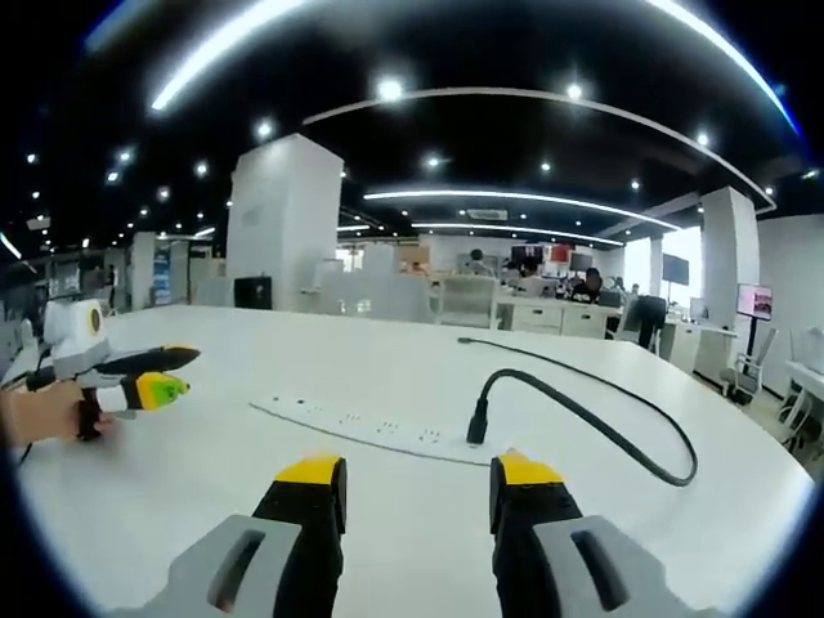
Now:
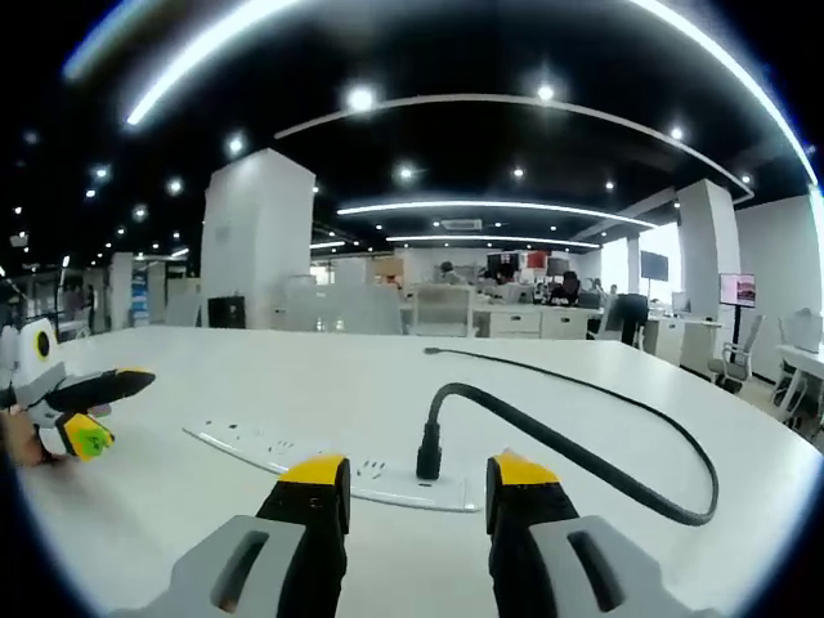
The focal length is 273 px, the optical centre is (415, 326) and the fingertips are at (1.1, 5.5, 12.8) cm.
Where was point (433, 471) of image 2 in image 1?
[480, 437]
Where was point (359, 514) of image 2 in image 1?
[406, 475]
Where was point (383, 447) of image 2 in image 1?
[432, 421]
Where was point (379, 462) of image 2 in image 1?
[435, 431]
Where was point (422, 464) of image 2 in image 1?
[473, 430]
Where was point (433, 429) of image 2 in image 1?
[483, 403]
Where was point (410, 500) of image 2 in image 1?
[460, 459]
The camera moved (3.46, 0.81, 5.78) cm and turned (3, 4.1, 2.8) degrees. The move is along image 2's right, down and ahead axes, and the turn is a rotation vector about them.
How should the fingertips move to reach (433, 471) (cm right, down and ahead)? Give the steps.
Same point in image 1: (480, 437)
Lens distortion: too large to triangulate
Depth ≈ 17.0 cm
Right of the camera ≈ 1.2 cm
Down from the camera ≈ 10.1 cm
From the fingertips = (right, down, depth) − fingertips = (1.2, 10.1, 17.0) − (1.1, 5.5, 12.8) = (0.1, 4.6, 4.2) cm
Between the fingers? no
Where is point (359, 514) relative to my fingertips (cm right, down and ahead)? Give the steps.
Same point in image 1: (406, 475)
Lens distortion: too large to triangulate
Depth ≈ 13.9 cm
Right of the camera ≈ -3.5 cm
Down from the camera ≈ 11.8 cm
From the fingertips = (right, down, depth) − fingertips = (-3.5, 11.8, 13.9) − (1.1, 5.5, 12.8) = (-4.6, 6.3, 1.1) cm
Between the fingers? no
